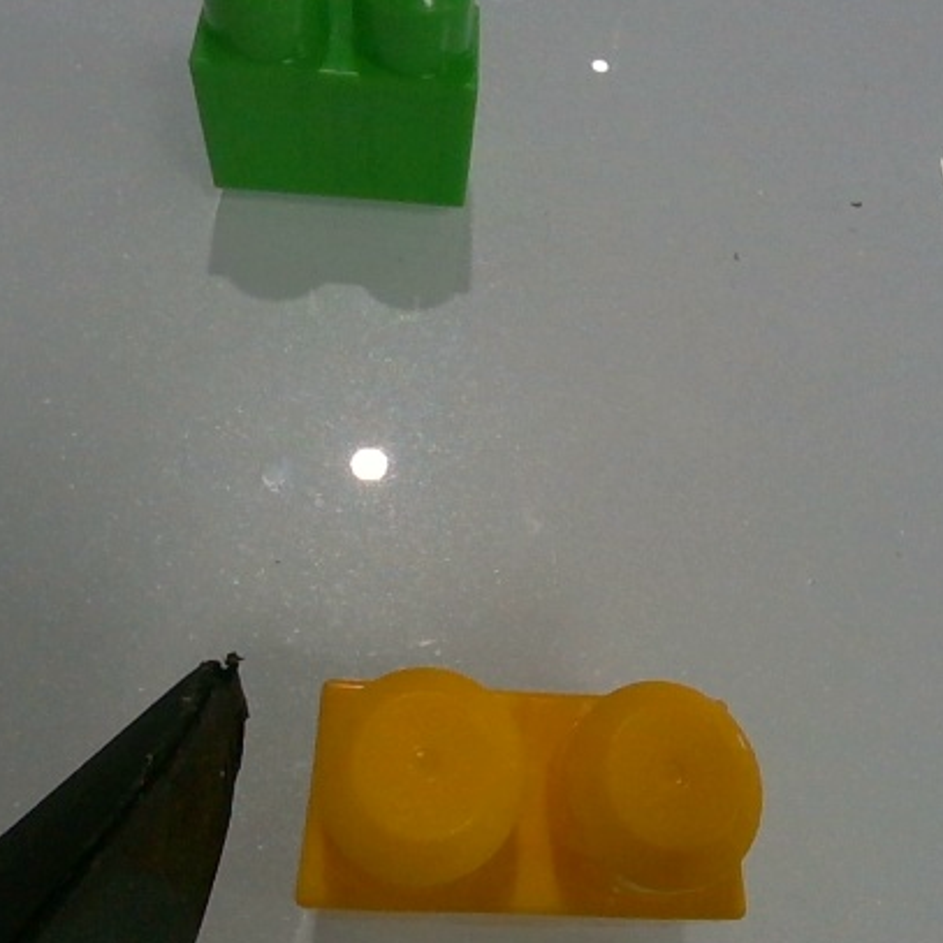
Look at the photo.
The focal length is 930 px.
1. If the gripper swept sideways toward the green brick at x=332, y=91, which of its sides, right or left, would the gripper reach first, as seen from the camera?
right
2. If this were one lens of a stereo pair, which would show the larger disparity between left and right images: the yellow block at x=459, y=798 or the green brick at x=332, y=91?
the yellow block
